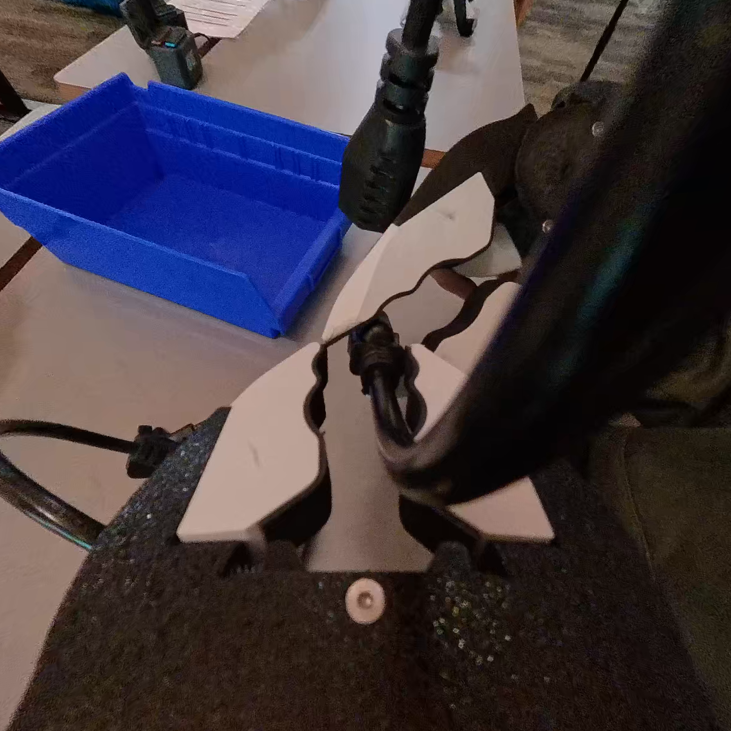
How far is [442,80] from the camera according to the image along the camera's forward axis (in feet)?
2.080

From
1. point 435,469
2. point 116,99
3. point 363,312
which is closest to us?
point 435,469

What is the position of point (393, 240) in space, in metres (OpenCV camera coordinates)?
(0.012, -0.050, 0.135)

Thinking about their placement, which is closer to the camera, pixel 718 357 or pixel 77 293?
pixel 718 357

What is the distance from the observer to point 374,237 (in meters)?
0.431

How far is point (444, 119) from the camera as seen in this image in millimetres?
564

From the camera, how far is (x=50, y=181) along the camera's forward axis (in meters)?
0.347

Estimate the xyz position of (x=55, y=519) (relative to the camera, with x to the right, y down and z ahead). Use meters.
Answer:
(-0.104, 0.052, 0.110)

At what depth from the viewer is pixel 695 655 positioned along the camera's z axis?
18.4 cm

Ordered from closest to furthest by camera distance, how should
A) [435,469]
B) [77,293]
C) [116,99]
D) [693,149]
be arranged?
1. [693,149]
2. [435,469]
3. [77,293]
4. [116,99]

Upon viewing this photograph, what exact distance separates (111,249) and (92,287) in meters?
0.101

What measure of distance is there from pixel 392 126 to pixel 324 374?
0.299 ft

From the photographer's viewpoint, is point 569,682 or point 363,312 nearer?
point 569,682

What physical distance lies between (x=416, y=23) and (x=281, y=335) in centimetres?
27.5

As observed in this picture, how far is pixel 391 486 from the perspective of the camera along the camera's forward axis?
0.281 metres

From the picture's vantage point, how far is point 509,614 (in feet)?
0.152

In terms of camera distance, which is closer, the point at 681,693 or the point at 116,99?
the point at 681,693

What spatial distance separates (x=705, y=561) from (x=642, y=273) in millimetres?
281

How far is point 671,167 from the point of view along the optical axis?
0.032 meters

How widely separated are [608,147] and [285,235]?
41.7 cm

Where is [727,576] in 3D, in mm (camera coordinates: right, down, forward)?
(214, 125, 189)

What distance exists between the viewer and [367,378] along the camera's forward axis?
0.125 metres

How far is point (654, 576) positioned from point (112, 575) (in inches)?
12.08
